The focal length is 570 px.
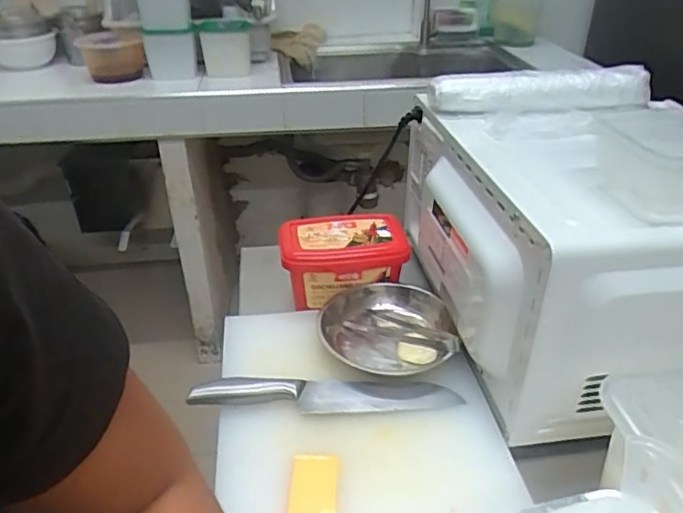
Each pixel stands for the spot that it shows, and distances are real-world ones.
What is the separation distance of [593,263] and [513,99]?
0.300 metres

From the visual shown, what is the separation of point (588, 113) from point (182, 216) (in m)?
1.039

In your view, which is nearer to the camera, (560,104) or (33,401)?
(33,401)

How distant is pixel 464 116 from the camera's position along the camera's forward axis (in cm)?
66.7

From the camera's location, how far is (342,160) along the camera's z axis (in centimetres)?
157.9

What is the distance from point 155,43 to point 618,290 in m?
1.286

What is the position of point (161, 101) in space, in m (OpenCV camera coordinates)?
(-0.423, -0.364, 1.336)

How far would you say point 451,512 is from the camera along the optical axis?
0.483 meters

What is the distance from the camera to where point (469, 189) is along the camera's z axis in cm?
58.8

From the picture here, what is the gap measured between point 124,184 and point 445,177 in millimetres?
1309

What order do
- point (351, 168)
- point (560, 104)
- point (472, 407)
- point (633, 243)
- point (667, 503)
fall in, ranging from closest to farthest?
point (667, 503), point (633, 243), point (472, 407), point (560, 104), point (351, 168)

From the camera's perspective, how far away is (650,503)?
37.3cm

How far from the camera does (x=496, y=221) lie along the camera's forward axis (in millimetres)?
528

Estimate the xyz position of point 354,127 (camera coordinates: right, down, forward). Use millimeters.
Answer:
(30, -294, 1301)

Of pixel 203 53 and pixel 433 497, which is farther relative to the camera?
pixel 203 53

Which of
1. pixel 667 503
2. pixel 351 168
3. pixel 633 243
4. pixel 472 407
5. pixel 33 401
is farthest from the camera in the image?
pixel 351 168

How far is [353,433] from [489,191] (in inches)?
10.49

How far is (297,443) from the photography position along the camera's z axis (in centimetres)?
53.9

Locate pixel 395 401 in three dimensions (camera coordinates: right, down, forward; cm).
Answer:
(5.6, 14.9, 58.6)

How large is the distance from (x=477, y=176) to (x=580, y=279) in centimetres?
16.6

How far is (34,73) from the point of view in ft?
4.810

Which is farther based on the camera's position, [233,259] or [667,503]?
[233,259]

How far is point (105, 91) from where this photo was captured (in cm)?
140.4
